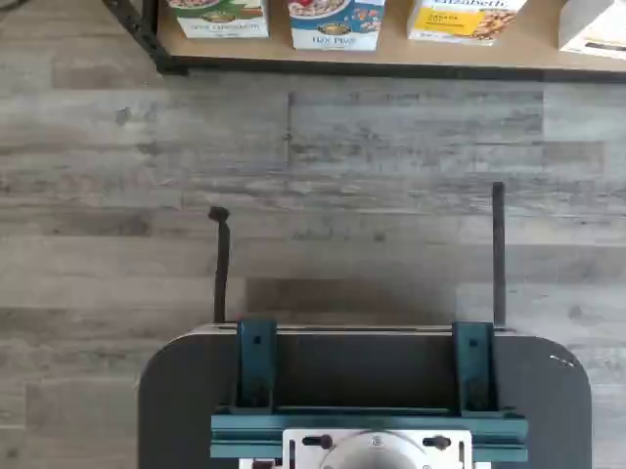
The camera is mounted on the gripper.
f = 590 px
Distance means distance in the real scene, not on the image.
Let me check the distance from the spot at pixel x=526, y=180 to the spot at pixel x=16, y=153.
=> 85.4 cm
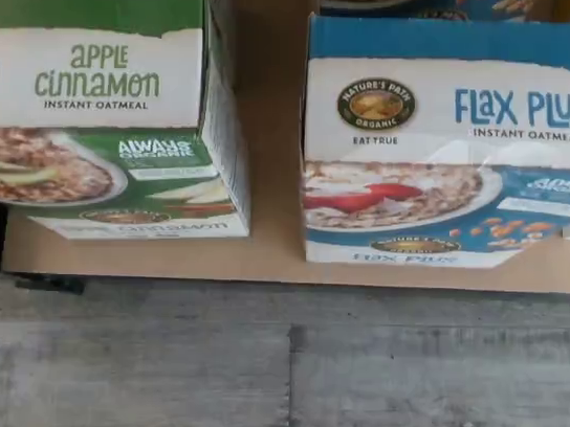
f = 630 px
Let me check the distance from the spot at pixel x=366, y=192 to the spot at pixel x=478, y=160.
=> 5.0 cm
